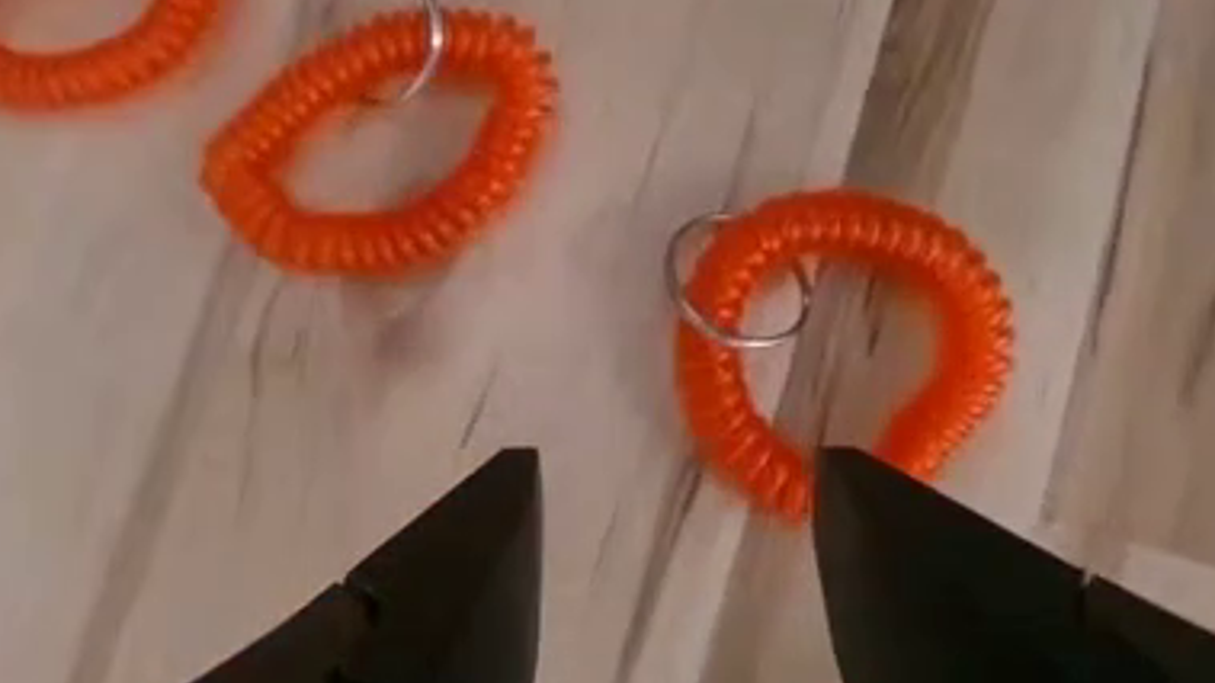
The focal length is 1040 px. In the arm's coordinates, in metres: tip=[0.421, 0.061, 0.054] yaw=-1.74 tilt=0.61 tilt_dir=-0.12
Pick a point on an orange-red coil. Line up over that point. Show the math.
Orange-red coil: at (841, 341)
Where the gripper would land: (675, 514)
Offset right in the image ≈ 0.028 m
Offset up in the image ≈ 0.027 m
Image right, in the arm's axes = (cos(yaw), sin(yaw)) = (cos(-1.74), sin(-1.74)) = (-0.168, -0.986)
Image up, in the arm's axes = (-sin(yaw), cos(yaw)) = (0.986, -0.168)
Move = offset right × image right + offset up × image up = 0.028 × (-0.168, -0.986) + 0.027 × (0.986, -0.168) = (0.022, -0.032) m
Goal = tip + move = (0.421, 0.061) + (0.022, -0.032) = (0.443, 0.029) m
Distance to move = √(0.022² + (-0.032)²) = 0.039 m
Lined up before moving (within 0.02 m)? 0.039 ≥ 0.02, so no
